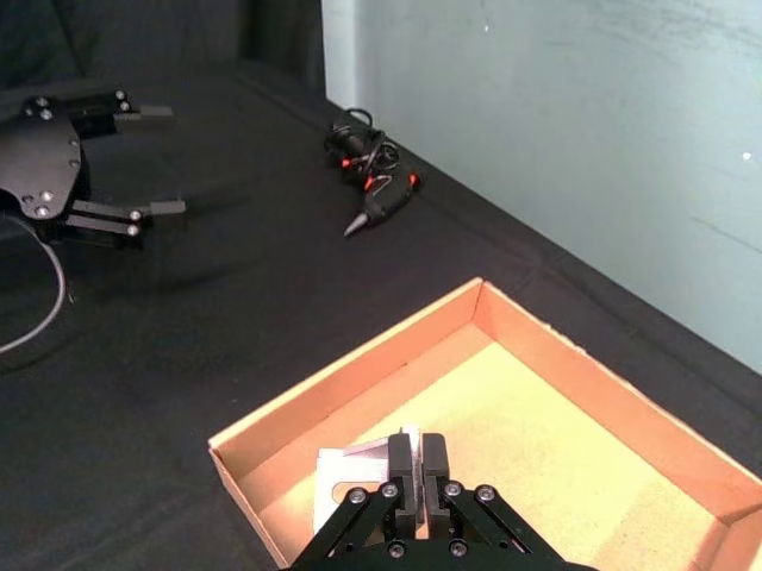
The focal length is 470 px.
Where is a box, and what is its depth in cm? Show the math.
Pixel: (620, 487)
Edge pixels: (238, 421), (686, 426)
Apparent size = sqrt((686 - 238)^2 + (426 - 421)^2) = 448 px
True size: about 23.8 cm
Distance = focal length * true size / apparent size = 470 * 23.8 / 448 = 25.0 cm
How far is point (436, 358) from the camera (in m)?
0.32
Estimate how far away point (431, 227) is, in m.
0.43
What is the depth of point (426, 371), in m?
0.31
